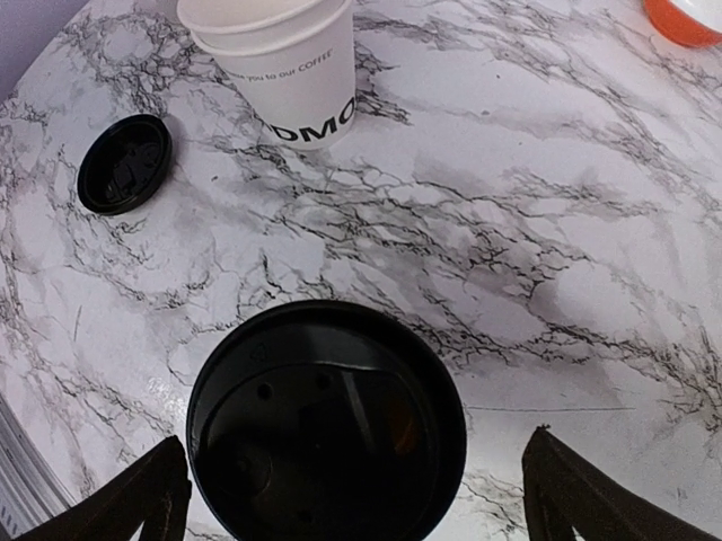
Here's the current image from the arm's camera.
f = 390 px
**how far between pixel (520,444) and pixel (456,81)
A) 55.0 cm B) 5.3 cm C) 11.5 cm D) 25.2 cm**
D) 25.2 cm

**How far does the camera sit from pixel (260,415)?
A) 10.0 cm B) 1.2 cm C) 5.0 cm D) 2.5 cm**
A) 10.0 cm

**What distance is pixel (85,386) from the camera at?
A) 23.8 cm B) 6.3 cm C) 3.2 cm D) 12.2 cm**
A) 23.8 cm

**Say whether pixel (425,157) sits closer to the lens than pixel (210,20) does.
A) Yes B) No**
B) No

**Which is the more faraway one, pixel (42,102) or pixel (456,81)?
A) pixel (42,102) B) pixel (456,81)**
A) pixel (42,102)

